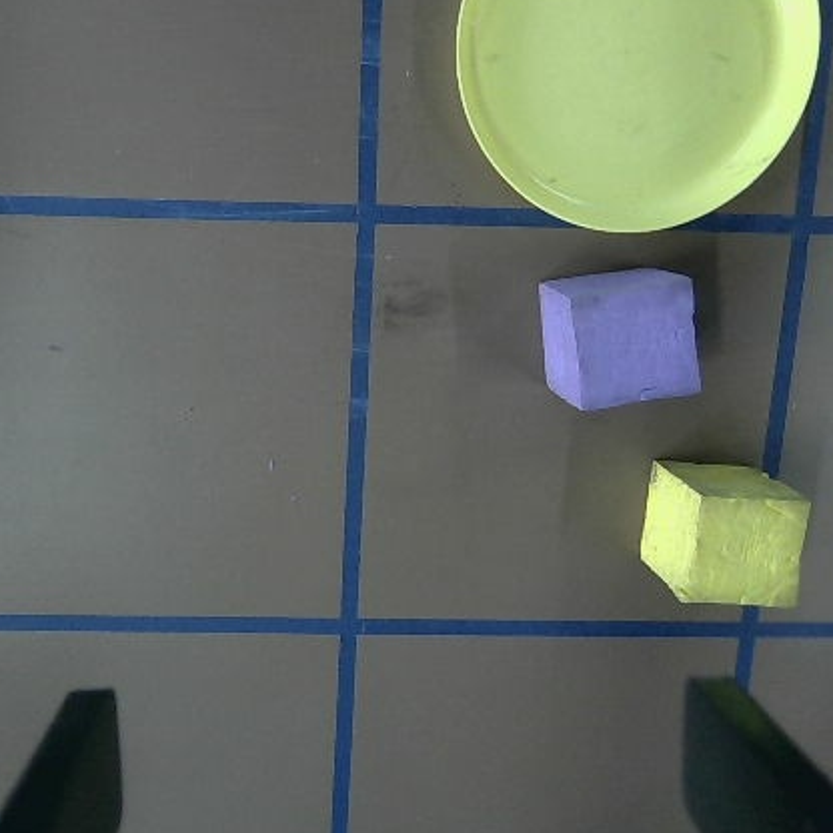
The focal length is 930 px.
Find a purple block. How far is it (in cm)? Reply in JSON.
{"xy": [615, 327], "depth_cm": 45.1}
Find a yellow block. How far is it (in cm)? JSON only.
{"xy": [723, 537], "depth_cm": 47.2}
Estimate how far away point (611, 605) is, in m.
0.545
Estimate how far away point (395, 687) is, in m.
0.552
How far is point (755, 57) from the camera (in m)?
0.480
